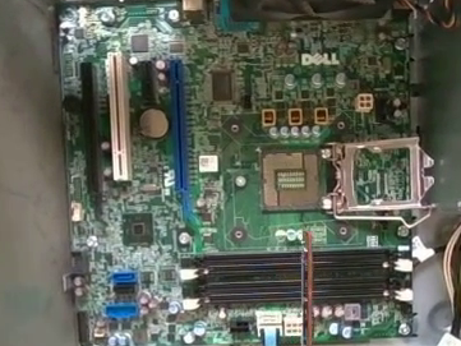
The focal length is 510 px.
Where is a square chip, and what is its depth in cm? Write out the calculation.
Location: (291, 189)
Edge pixels: (291, 152), (291, 210)
Span in the image = 210 - 152 = 58 px
Physical span ≈ 4.0 cm
Depth = focal length * physical span / span in the image = 510 * 4.0 / 58 = 35.2 cm
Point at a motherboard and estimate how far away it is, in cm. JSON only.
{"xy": [212, 125], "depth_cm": 35.5}
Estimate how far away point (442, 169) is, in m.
0.323
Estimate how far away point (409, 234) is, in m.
0.364
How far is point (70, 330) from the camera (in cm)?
36.0
